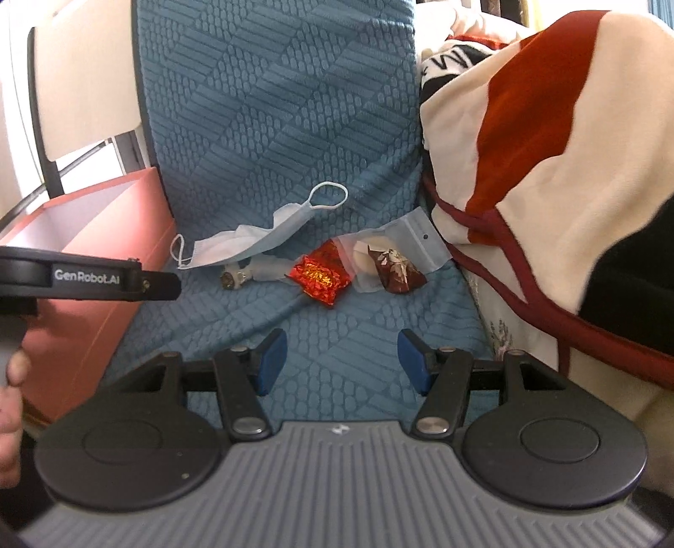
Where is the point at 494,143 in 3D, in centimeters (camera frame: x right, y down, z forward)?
(11.8, -9.2, 20.8)

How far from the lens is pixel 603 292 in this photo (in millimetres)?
90

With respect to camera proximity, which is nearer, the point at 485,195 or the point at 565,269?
the point at 565,269

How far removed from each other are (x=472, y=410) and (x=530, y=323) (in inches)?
3.35

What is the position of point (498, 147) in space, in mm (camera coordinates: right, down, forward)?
(120, -87, 205)

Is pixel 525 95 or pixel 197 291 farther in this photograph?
pixel 197 291

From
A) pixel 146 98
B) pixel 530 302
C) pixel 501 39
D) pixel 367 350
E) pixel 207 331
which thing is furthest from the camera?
pixel 501 39

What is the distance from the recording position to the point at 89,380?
0.215 metres

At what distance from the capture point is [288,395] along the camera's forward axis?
228mm

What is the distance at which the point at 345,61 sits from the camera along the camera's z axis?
0.312 meters

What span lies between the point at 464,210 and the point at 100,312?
37.5 cm

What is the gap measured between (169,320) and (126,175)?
0.802 ft

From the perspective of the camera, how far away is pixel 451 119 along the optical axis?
0.263m

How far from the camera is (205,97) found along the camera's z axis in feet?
1.071

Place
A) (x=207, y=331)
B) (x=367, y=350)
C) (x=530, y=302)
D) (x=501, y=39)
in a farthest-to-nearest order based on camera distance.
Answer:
(x=501, y=39) > (x=207, y=331) > (x=367, y=350) > (x=530, y=302)

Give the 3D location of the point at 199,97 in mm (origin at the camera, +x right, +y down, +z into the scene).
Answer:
(-178, -207, 326)

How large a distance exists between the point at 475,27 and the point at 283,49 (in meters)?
0.374

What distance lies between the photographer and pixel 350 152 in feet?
1.224

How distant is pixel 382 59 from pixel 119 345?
44.4 centimetres

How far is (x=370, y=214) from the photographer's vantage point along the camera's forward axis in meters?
0.378

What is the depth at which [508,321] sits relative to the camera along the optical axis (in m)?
0.223

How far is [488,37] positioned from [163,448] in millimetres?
662

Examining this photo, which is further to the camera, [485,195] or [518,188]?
[485,195]
